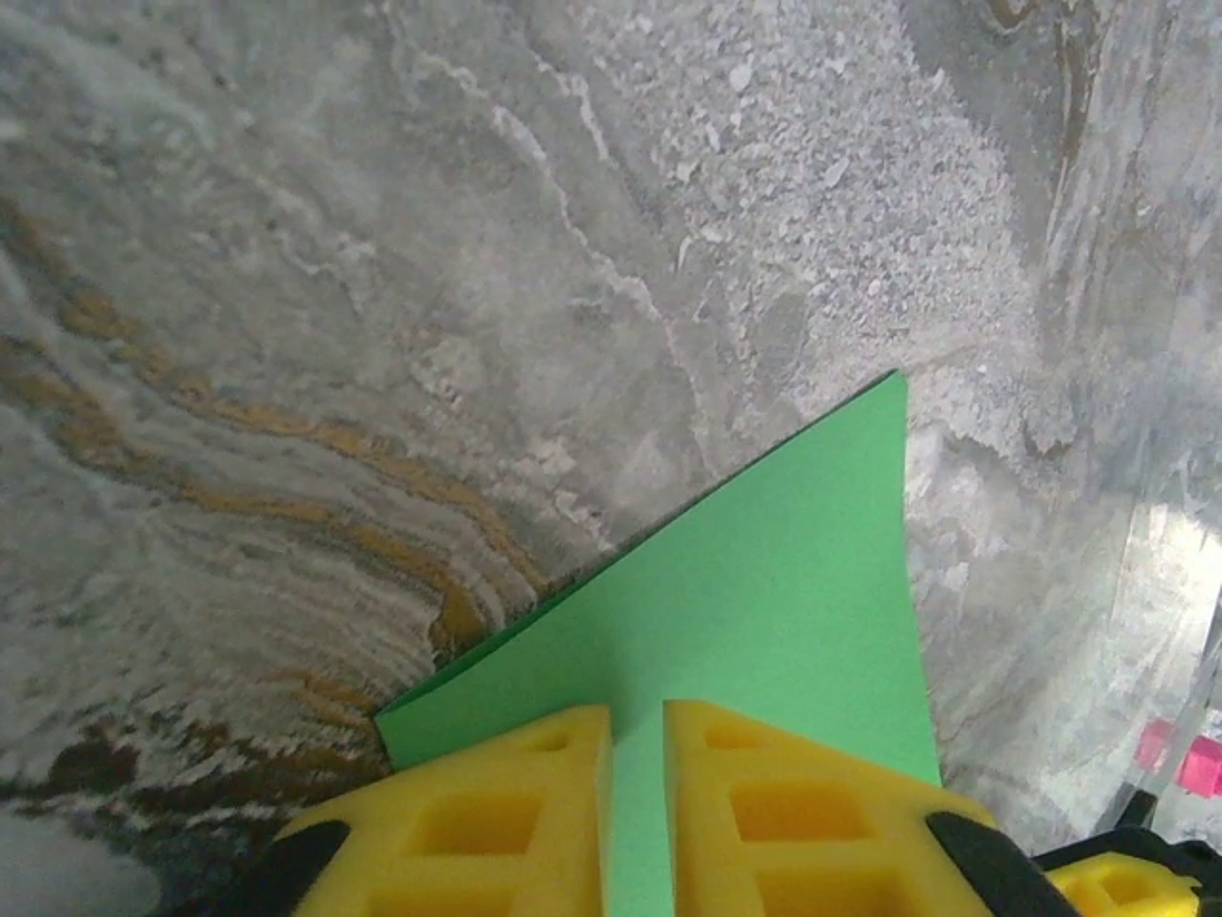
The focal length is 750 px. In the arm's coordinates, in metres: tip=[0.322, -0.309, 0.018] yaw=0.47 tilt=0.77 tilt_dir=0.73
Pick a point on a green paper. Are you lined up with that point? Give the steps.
Green paper: at (760, 606)
Where the gripper would land if lowered straight down: (621, 735)
Gap right in the image ≈ 0.027 m
Gap up in the image ≈ 0.009 m
Image right, in the arm's axes = (cos(yaw), sin(yaw)) = (cos(0.47), sin(0.47)) = (0.892, 0.453)
Image up, in the arm's axes = (-sin(yaw), cos(yaw)) = (-0.453, 0.892)
Move = gap right × image right + gap up × image up = 0.027 × (0.892, 0.453) + 0.009 × (-0.453, 0.892) = (0.020, 0.020) m
Target = tip + move = (0.322, -0.309) + (0.020, 0.020) = (0.342, -0.289) m
Distance to move = √(0.020² + 0.020²) = 0.028 m
Lined up (within 0.02 m)? 0.028 ≥ 0.02, so no
